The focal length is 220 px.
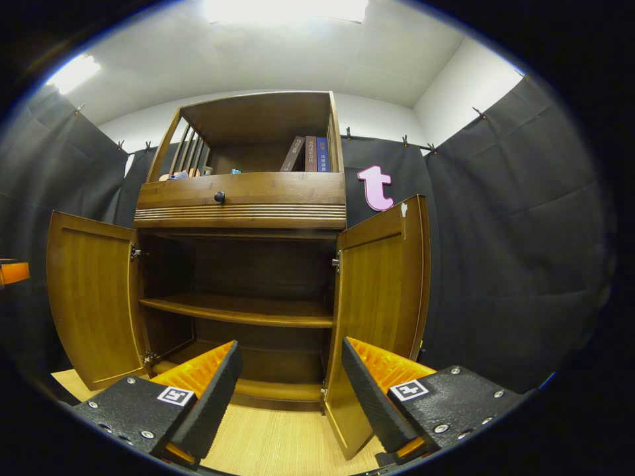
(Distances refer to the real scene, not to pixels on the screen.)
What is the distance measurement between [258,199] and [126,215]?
1084mm

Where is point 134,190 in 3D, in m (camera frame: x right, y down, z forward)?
(-1.119, -0.358, 0.920)

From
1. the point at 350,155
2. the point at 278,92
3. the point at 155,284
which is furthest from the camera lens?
the point at 350,155

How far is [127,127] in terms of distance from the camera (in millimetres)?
1364

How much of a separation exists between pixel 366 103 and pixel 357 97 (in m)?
0.163

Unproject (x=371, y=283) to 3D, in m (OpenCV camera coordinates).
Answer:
(0.080, 0.074, 0.297)

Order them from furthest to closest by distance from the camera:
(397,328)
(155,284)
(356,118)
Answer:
(356,118) → (155,284) → (397,328)

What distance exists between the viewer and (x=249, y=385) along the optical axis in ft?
1.655

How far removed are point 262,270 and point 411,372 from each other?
81.6 cm

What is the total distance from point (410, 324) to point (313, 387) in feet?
1.919

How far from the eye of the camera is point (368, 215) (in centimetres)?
110.2

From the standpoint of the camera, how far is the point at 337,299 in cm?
45.0

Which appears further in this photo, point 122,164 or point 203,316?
point 122,164

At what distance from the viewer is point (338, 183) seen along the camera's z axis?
0.493 meters

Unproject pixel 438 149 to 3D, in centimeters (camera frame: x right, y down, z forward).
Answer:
(86.7, -69.2, 117.7)

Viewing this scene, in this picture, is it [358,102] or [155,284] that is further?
[358,102]

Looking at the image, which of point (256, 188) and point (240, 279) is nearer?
point (256, 188)

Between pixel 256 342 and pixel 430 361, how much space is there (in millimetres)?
994

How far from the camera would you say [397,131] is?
1.994 m

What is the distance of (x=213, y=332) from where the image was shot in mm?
798

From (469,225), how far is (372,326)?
3.354ft

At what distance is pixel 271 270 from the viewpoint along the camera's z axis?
85.1 cm

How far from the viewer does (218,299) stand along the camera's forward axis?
0.641 meters
